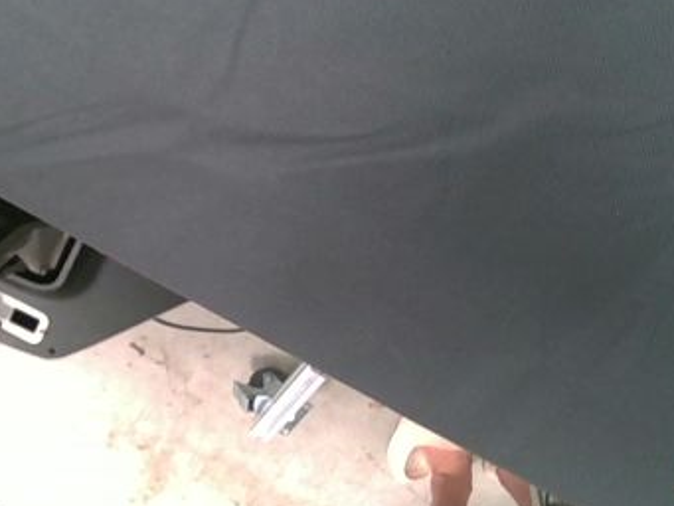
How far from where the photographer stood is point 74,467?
1.328 m

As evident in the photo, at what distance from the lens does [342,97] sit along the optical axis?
234 mm

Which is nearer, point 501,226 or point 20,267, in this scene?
point 501,226

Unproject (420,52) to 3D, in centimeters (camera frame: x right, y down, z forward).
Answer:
(2.4, -5.9, 22.6)

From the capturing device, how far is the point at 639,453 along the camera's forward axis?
29.6 cm

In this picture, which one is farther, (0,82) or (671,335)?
(671,335)

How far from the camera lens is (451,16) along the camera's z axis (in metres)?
0.221

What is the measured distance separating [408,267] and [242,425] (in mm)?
1092

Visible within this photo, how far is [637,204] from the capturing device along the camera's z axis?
9.74 inches

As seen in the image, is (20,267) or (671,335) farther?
(20,267)

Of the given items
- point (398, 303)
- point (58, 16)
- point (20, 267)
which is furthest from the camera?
point (20, 267)

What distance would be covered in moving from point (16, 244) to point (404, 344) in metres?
0.545

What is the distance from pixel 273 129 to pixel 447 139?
5.4 cm

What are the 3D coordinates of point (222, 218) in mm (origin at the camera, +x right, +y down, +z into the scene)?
(-39, -12, 255)

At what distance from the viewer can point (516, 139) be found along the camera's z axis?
0.782 feet

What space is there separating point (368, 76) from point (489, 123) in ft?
0.130

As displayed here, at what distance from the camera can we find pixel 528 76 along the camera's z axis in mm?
229

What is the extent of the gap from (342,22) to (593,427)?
17.5 centimetres

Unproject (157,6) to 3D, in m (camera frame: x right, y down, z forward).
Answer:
(-0.054, -0.073, 0.221)

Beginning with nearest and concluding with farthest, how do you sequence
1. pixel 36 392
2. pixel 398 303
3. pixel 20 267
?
pixel 398 303 → pixel 20 267 → pixel 36 392

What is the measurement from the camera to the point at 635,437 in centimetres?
29.2

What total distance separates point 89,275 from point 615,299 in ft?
2.467

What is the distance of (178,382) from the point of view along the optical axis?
4.123ft
